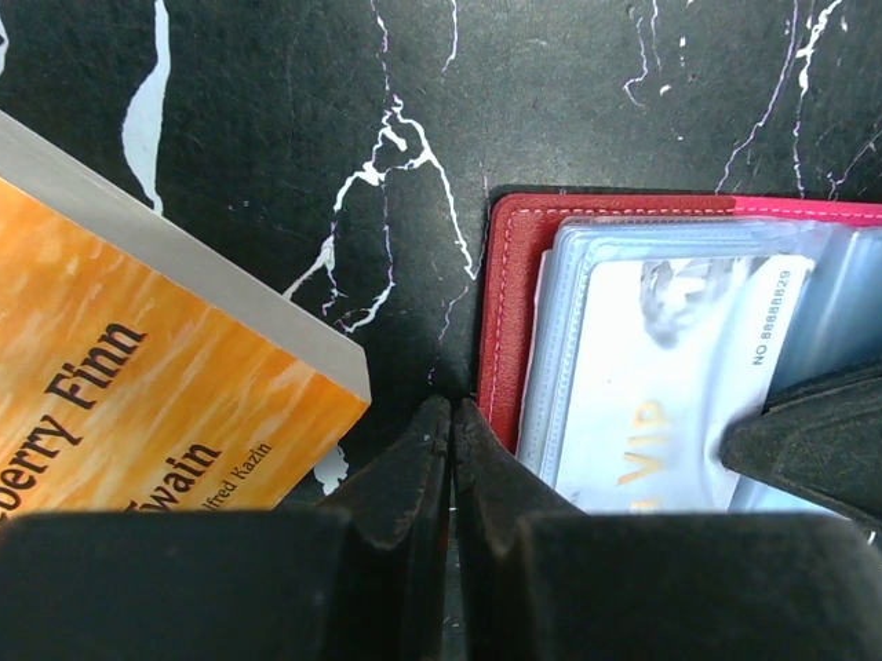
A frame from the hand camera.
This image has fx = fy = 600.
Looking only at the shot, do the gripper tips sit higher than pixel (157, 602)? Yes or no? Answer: yes
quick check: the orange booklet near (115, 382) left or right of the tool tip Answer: left
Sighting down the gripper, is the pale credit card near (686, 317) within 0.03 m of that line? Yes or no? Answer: no
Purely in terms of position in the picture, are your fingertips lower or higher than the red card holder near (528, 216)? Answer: lower
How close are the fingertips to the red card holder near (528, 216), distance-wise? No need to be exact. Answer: 2 in
